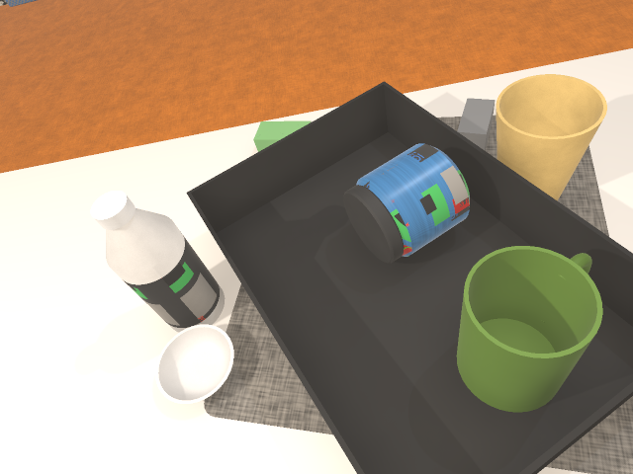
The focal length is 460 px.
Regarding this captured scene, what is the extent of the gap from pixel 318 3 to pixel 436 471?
84.79 inches

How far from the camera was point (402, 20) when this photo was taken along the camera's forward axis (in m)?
1.87

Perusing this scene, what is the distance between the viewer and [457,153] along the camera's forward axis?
1.549ft

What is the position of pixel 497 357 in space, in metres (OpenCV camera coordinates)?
(0.118, 0.079, 0.296)

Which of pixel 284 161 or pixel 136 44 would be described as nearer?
pixel 284 161

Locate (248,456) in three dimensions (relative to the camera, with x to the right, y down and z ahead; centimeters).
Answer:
(-5.7, 18.6, 38.6)

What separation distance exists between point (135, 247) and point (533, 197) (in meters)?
0.34

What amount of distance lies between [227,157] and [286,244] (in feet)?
0.61

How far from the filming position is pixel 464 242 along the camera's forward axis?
464 millimetres

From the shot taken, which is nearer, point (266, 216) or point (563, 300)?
point (563, 300)

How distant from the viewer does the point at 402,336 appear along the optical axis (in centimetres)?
41.8

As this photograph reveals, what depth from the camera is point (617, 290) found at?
375mm

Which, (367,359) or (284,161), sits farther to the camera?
(284,161)

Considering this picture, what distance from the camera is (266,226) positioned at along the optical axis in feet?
1.74

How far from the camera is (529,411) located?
360 mm

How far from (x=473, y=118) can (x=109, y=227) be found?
0.40m

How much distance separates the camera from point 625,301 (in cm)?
37.4
